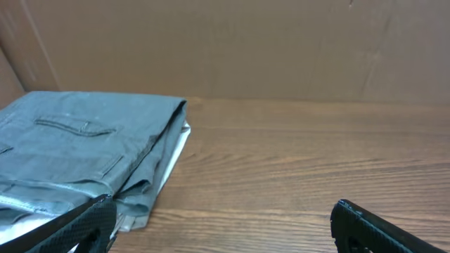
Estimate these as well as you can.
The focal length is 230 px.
Work out how far left or right the grey cloth seen at (88, 143) is from the claw.
A. 18 cm left
B. 18 cm right
=> A. 18 cm left
How far forward is the grey cloth seen at (88, 143), measured from the fingertips along where the gripper points?
A. 19 cm
B. 9 cm
=> A. 19 cm
